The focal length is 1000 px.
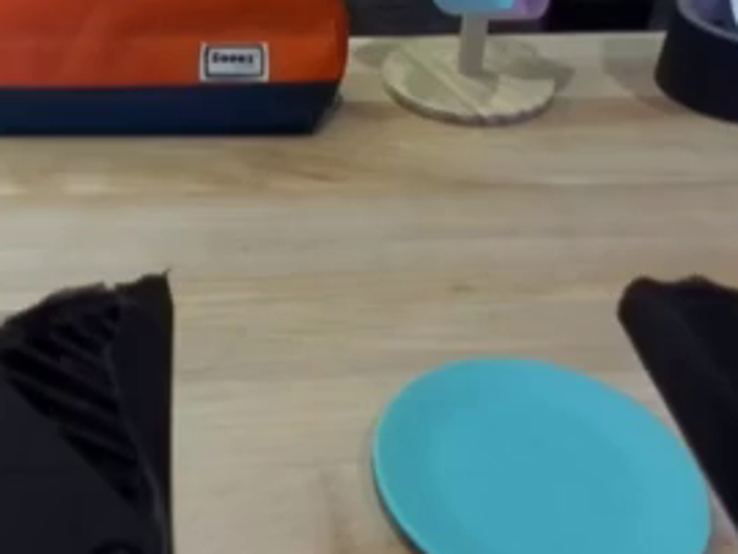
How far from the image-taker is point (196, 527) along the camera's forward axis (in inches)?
13.86

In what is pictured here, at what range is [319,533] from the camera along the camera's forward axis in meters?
0.357

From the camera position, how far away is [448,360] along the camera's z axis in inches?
17.09

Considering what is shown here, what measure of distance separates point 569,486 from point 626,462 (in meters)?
0.026

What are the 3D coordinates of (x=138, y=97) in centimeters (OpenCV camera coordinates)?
(-12.6, -9.9, 53.7)

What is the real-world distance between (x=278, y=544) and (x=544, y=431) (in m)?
0.114

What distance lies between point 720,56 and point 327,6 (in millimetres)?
221

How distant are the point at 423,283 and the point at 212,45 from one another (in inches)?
7.01

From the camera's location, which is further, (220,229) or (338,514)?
(220,229)

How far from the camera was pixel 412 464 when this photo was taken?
1.248ft

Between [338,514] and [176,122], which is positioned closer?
[338,514]

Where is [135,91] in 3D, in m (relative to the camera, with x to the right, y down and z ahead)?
(-0.127, -0.102, 0.534)

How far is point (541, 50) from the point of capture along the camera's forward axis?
2.209ft

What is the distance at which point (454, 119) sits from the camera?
1.930 feet

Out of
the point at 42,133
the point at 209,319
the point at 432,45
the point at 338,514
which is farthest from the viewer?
the point at 432,45

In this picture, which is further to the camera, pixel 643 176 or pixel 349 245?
pixel 643 176

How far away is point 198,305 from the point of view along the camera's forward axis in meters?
0.441

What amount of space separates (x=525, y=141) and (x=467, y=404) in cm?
22.0

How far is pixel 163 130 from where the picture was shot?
1.806 ft

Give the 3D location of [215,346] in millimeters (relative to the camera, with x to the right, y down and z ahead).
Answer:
(-65, 30, 423)

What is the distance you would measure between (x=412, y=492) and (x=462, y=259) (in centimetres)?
14.9

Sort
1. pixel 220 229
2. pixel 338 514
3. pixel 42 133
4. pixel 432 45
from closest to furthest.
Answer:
pixel 338 514 < pixel 220 229 < pixel 42 133 < pixel 432 45

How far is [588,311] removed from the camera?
1.542 ft
